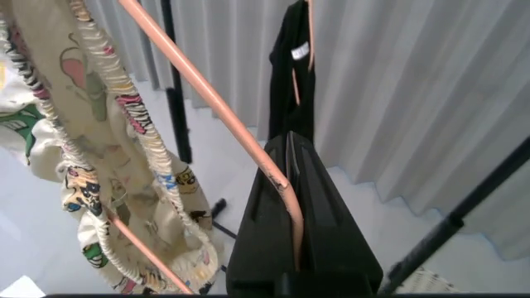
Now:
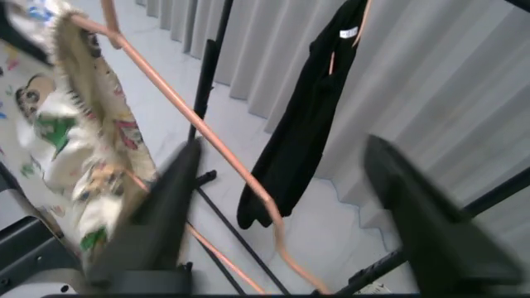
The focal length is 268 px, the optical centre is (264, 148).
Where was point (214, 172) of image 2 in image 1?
[222, 201]
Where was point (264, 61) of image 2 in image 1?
[233, 74]
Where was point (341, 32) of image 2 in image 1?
[293, 52]
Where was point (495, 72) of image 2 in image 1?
[463, 13]
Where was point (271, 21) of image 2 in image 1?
[225, 34]
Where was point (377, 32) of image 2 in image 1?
[332, 11]
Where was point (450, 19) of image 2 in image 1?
out of view
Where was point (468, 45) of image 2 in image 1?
out of view
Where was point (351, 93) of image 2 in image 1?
[328, 77]
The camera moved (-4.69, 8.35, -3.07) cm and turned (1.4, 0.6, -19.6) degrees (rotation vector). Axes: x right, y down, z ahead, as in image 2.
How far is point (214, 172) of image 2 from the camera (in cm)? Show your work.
Match in image 1: (222, 201)
Lens distortion: small
With the camera's turn undone = (222, 201) rotated by (-1.4, -0.6, 19.6) degrees = (202, 190)
Disparity in y = 190 - 172 = 18 px
Pixels from centre = 190 - 148 = 42 px
Depth = (focal length × move down - pixels from centre × move ahead) / disparity = (268 × 8.35 - 42 × (-3.07)) / 18 = (2237.8 - (-128.94)) / 18 = 2366.74 / 18 = 131.5 cm
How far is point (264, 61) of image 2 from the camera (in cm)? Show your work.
Match in image 1: (233, 74)
Lens distortion: small
With the camera's turn undone = (233, 74) rotated by (-1.4, -0.6, 19.6) degrees = (256, 74)
Disparity in y = 74 - 61 = 13 px
Pixels from centre = 74 - 148 = -74 px
Depth = (focal length × move down - pixels from centre × move ahead) / disparity = (268 × 8.35 - (-74) × (-3.07)) / 13 = (2237.8 - 227.18) / 13 = 2010.62 / 13 = 154.7 cm
